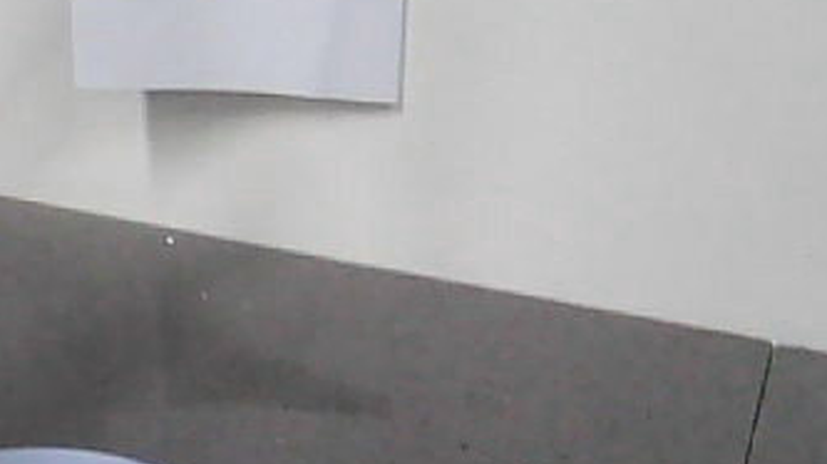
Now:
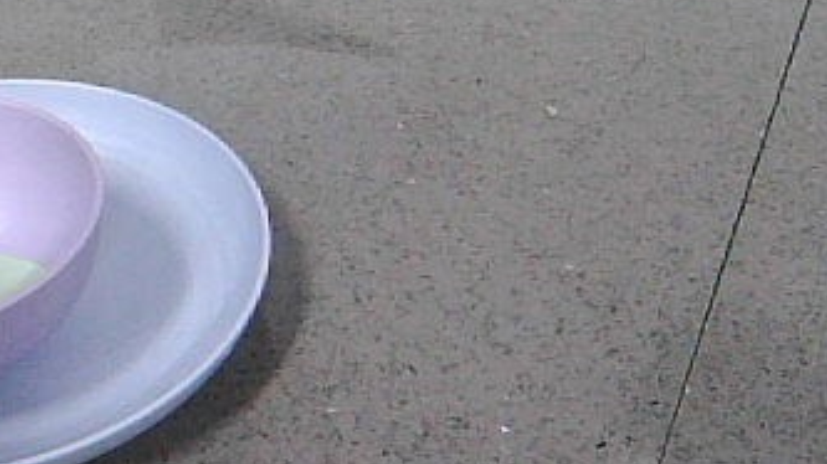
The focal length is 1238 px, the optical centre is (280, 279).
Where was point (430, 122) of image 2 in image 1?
out of view
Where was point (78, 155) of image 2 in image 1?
out of view
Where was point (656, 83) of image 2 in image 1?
[631, 450]
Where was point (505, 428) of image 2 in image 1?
out of view
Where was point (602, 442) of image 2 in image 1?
out of view
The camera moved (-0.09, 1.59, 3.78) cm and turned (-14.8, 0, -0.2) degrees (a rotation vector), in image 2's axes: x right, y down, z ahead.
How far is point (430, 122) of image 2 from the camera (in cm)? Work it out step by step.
Same point in image 1: out of view, so can't triangulate
Estimated depth: about 55.3 cm
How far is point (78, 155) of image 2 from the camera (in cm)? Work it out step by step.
Same point in image 1: out of view, so can't triangulate
Estimated depth: about 43.9 cm
